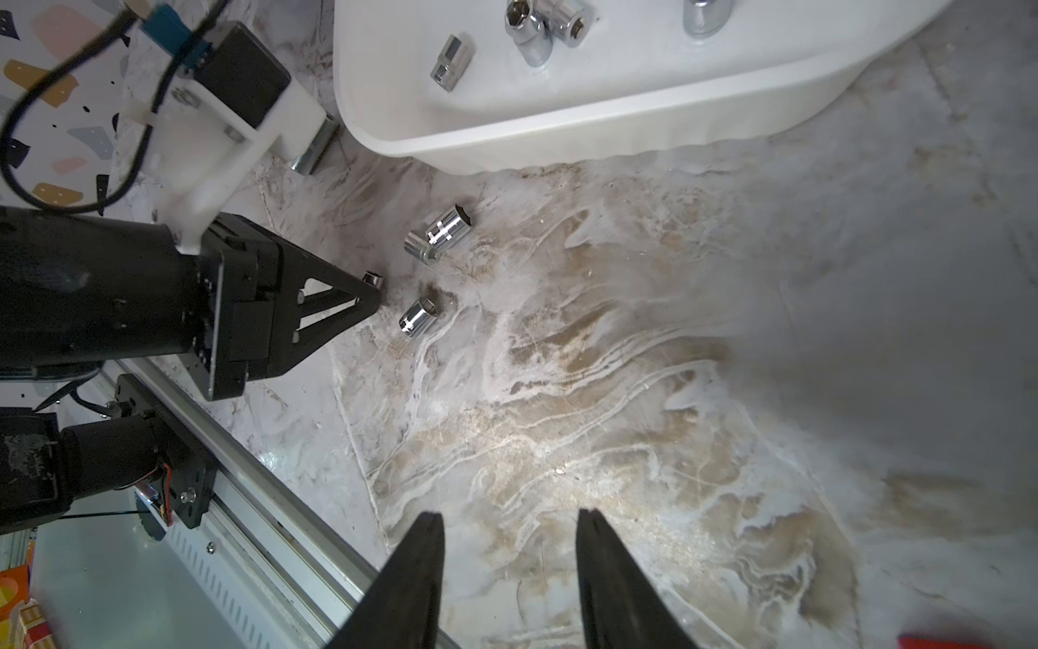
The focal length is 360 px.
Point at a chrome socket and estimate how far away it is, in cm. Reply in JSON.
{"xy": [419, 316], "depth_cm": 22.9}
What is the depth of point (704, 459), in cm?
17.2
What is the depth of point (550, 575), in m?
0.203
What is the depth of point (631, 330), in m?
0.187
